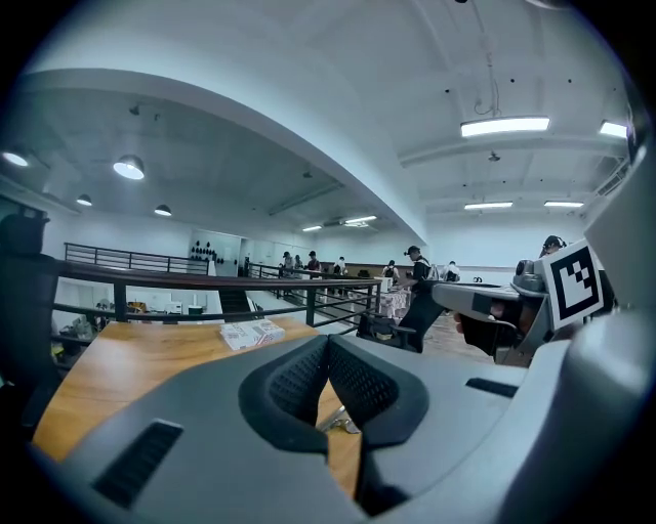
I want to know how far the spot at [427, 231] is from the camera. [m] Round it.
5.7
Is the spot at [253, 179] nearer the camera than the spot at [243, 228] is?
Yes
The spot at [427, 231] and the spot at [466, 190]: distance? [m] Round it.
2.2
